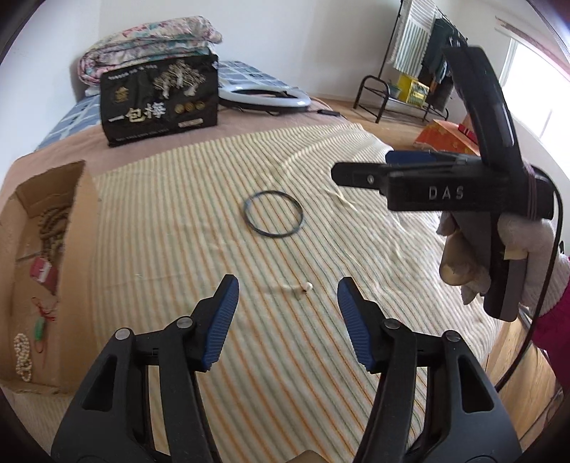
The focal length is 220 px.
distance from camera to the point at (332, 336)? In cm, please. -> In this image, the depth of the point at (332, 336) is roughly 17.1 cm.
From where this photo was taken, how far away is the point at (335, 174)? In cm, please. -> The point at (335, 174) is at a depth of 15.3 cm.
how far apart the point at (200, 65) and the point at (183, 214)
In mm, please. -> In the real scene, the point at (200, 65) and the point at (183, 214) are separated by 295 mm, point to point.
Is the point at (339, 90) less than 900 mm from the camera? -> No.
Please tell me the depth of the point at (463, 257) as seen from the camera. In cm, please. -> The point at (463, 257) appears at a camera distance of 12.6 cm.
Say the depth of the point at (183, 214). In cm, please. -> From the viewpoint of this photo, the point at (183, 214) is 22.8 cm away.
